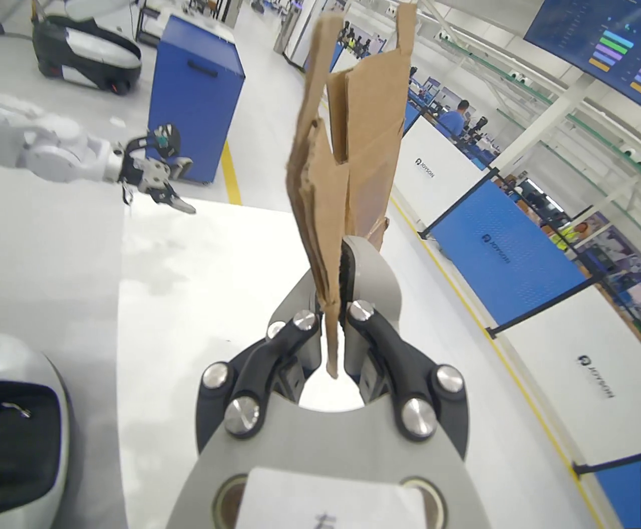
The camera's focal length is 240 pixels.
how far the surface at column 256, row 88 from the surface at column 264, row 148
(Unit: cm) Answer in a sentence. The surface at column 256, row 88 and the surface at column 264, row 148 sit about 197.5cm from each other.
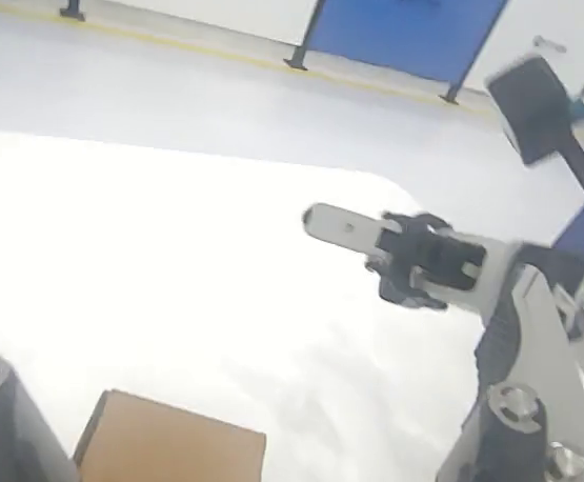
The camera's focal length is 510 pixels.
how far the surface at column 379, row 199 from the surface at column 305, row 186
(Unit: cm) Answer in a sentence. The surface at column 379, row 199 and the surface at column 305, row 186 sit about 11.3cm from each other.
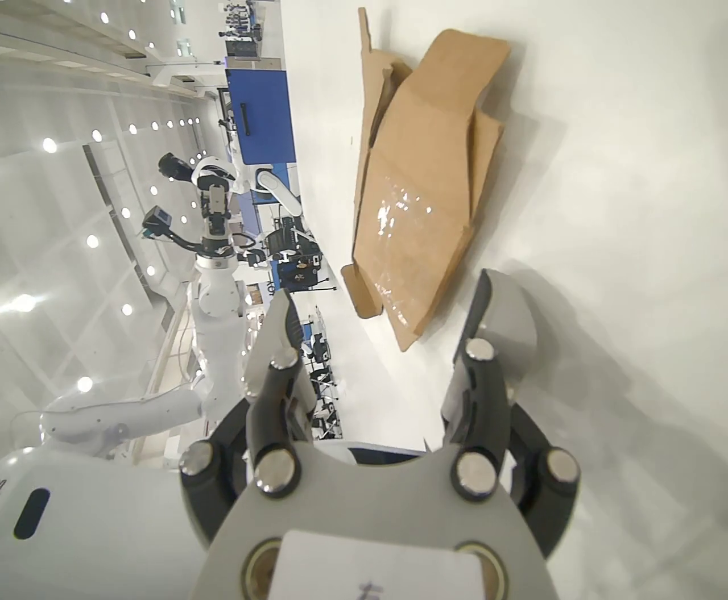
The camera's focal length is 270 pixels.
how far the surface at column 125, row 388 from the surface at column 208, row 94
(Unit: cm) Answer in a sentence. The surface at column 125, row 388 and the surface at column 208, row 94 sit about 603.5cm from each other.
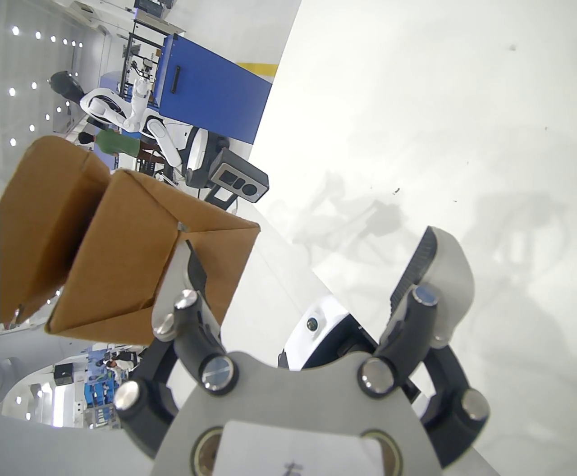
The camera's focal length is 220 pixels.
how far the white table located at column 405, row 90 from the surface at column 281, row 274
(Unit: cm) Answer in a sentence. The white table located at column 405, row 90 and the surface at column 281, row 274 sit about 141.8cm from each other.
